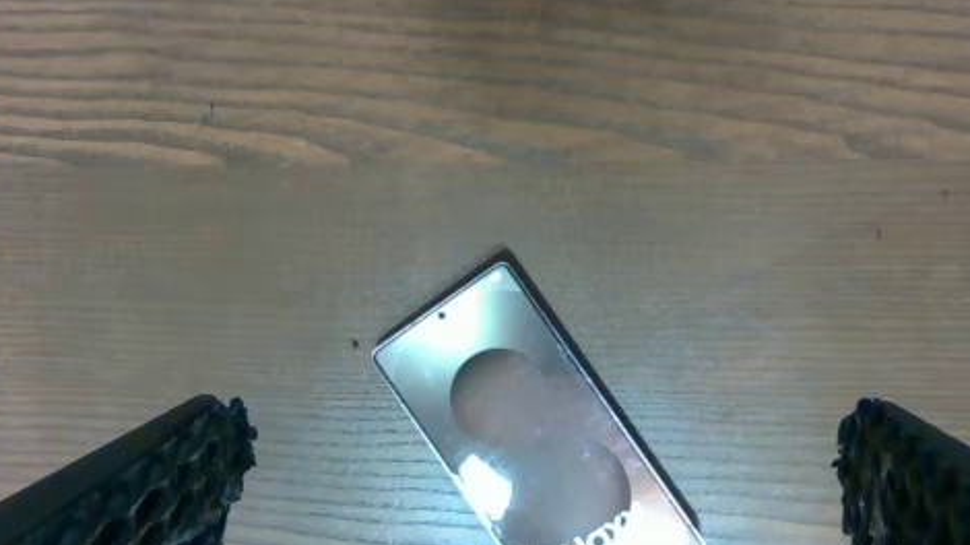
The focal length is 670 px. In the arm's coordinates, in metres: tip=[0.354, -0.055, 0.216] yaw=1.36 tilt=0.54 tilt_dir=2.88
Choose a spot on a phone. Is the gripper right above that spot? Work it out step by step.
Phone: at (566, 490)
Where the gripper would land: (528, 315)
Gap right in the image ≈ 0.019 m
Gap up in the image ≈ -0.079 m
Image right, in the arm's axes = (cos(yaw), sin(yaw)) = (cos(1.36), sin(1.36)) = (0.209, 0.978)
Image up, in the arm's axes = (-sin(yaw), cos(yaw)) = (-0.978, 0.209)
Move = gap right * image right + gap up * image up = 0.019 * (0.209, 0.978) + (-0.079) * (-0.978, 0.209) = (0.081, 0.002) m
Goal = tip + move = (0.354, -0.055) + (0.081, 0.002) = (0.435, -0.053) m
Distance to move = sqrt(0.081^2 + 0.002^2) = 0.081 m
Lined up (within 0.02 m)? 0.081 >= 0.02, so no
